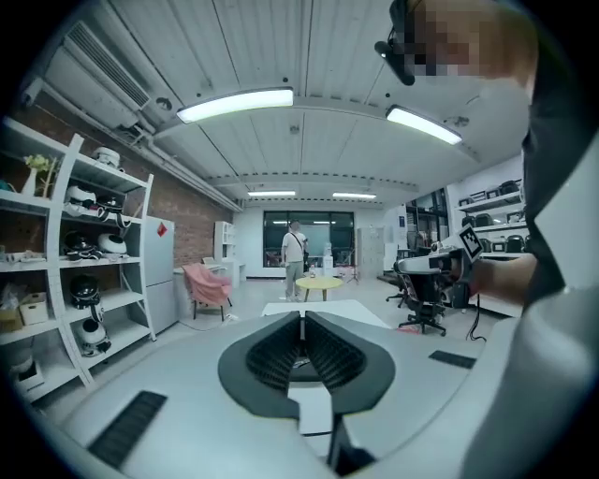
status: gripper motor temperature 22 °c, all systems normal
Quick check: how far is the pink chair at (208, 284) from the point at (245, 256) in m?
3.21
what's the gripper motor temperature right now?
the gripper motor is at 22 °c.
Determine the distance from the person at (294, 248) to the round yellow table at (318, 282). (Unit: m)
1.21
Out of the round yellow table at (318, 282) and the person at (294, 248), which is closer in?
round yellow table
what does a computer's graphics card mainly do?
it handles the work of drawing images and video for the screen.
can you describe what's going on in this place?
it's a bright indoor workspace with white shelves, some seating and a brick wall on the left. someone in light clothes is standing near the windows at the back, and another person is partly in view up close on the right. the gripper is at the bottom of the view.
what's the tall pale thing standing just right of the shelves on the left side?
it looks like a fridge with a small red diamond-shaped decoration on it.
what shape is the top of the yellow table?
round
